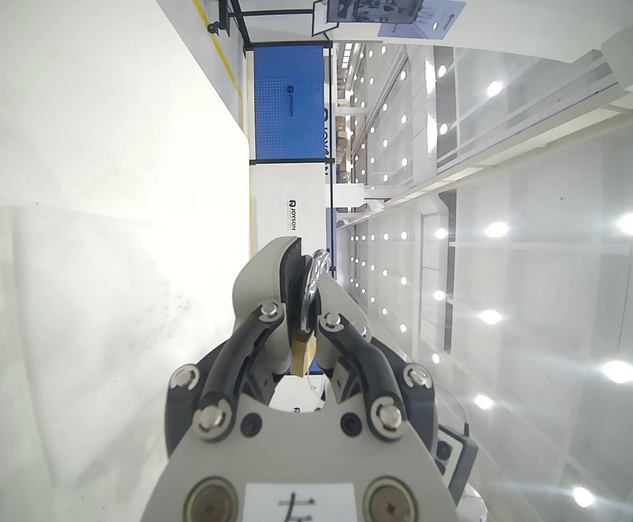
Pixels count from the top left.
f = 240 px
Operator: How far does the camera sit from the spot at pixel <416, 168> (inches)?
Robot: 310.0 in.
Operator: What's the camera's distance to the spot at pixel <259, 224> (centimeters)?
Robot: 326.2 cm.
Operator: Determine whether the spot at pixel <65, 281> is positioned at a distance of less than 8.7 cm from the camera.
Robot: No.
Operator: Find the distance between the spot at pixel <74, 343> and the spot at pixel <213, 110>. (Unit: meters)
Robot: 0.422 m.
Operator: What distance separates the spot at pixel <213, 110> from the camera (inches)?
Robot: 16.6 in.
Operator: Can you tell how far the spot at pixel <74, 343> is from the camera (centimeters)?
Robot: 16.9 cm.
